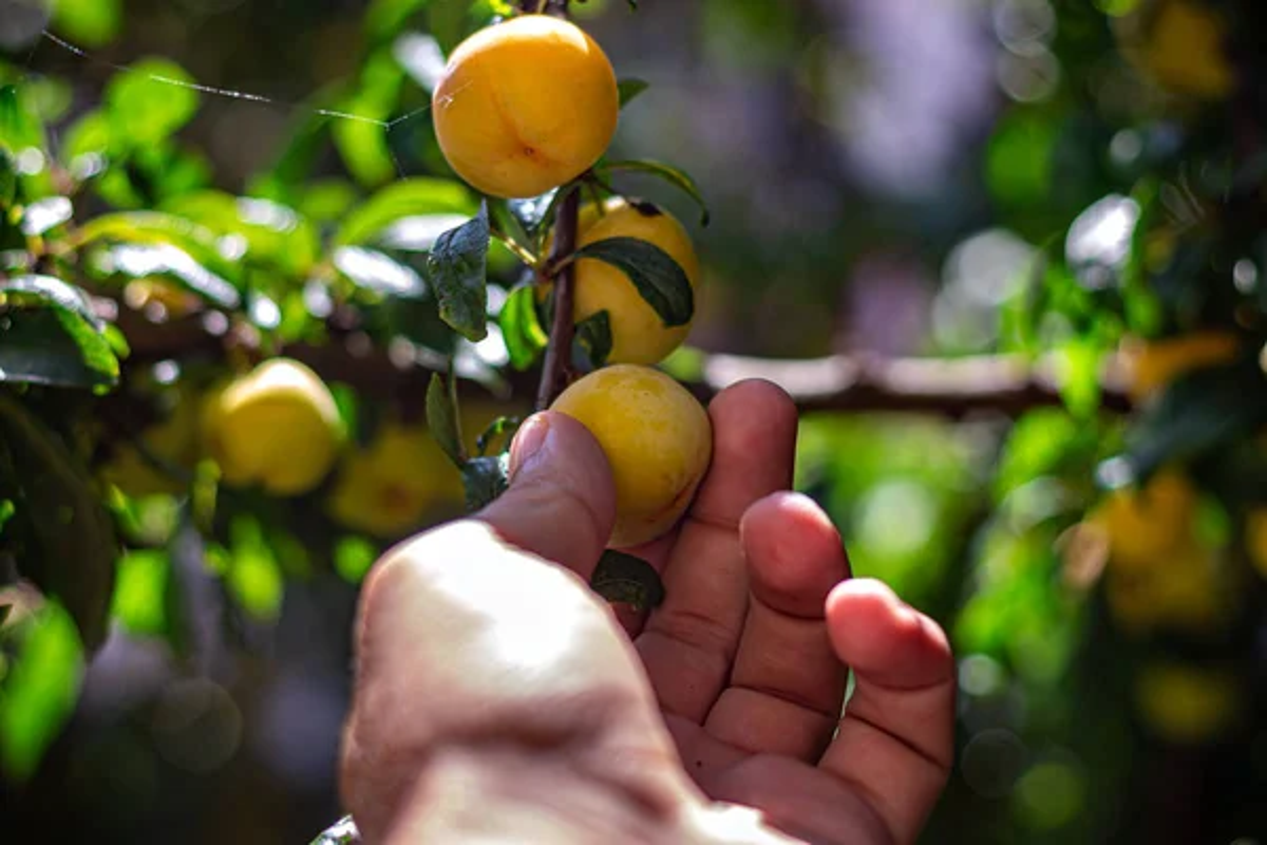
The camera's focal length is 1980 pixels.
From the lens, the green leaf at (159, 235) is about 53.0 cm away.
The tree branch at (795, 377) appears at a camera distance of 67.3 cm.
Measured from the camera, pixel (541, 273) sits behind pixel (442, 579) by 9.6 cm.
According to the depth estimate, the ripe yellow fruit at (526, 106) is 41.8 cm from the camera.
